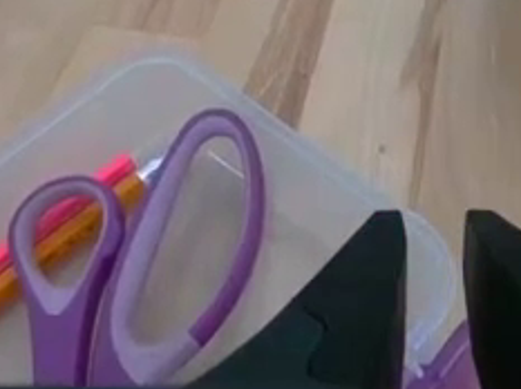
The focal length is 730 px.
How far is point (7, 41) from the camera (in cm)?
28.3
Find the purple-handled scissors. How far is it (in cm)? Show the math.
Position in the image: (86, 352)
Endpoints: (19, 276), (259, 232)
Apparent size = √((259 − 19)² + (276 − 232)²) = 244 px
Physical size ≈ 7.1 cm
Depth = focal length × physical size ÷ apparent size = 730 × 7.1 ÷ 244 = 21.2 cm
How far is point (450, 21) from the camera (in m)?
0.303
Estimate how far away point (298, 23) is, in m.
0.297
